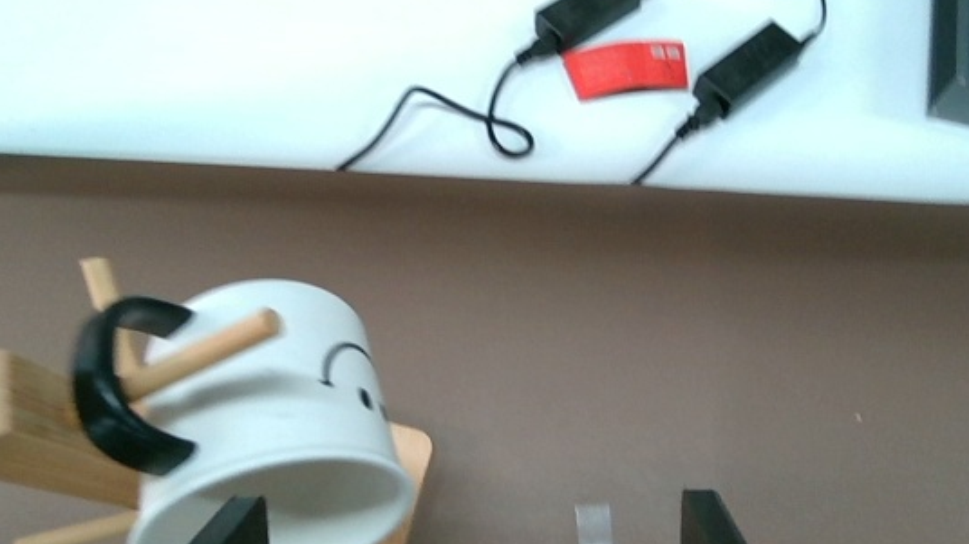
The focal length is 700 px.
Which side edge, left or right, could the wooden block near [4, 431] reach with the shorter sideways trip?
=> left
If this photo were mirrored horizontally, on which side of the wooden block near [4, 431] would the gripper appear, right or left?
=> left
